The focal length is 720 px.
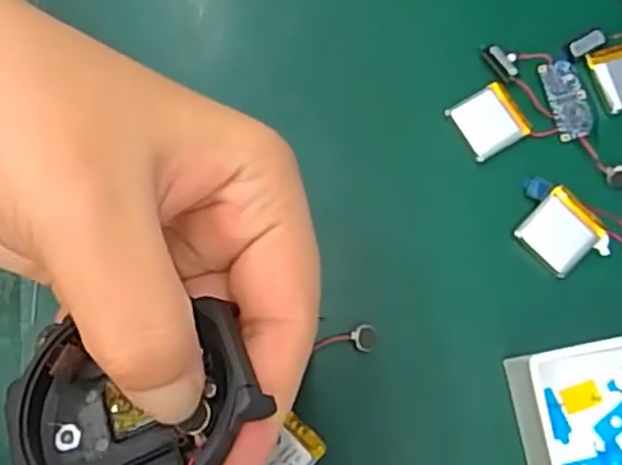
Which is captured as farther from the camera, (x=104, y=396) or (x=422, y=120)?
(x=422, y=120)

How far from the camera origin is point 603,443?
0.226m

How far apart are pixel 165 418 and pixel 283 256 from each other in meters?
0.043

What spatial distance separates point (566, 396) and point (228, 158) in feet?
0.455

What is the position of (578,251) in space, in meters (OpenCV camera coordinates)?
(0.087, 0.006, 0.237)

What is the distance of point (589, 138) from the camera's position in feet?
0.818

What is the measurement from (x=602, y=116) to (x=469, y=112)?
0.047 m

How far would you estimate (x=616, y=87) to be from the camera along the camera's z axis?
25.1 centimetres

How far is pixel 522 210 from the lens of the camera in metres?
0.244

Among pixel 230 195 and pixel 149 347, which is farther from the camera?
pixel 230 195

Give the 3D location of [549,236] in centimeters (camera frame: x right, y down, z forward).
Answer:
(7.7, 0.1, 23.6)

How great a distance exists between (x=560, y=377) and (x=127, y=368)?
151mm

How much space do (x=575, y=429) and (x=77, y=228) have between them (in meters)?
0.170

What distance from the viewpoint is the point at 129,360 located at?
128 millimetres

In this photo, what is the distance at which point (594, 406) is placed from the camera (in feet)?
0.749

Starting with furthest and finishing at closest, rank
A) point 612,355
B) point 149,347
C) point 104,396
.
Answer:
point 612,355 > point 104,396 > point 149,347

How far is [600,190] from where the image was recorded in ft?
0.804

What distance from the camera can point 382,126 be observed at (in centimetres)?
25.0

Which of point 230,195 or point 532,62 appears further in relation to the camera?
point 532,62

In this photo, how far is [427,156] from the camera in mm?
249

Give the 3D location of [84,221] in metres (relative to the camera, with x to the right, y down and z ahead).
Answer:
(-0.041, -0.002, 0.129)

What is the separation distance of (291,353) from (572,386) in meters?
0.115

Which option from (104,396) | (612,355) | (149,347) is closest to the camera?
(149,347)
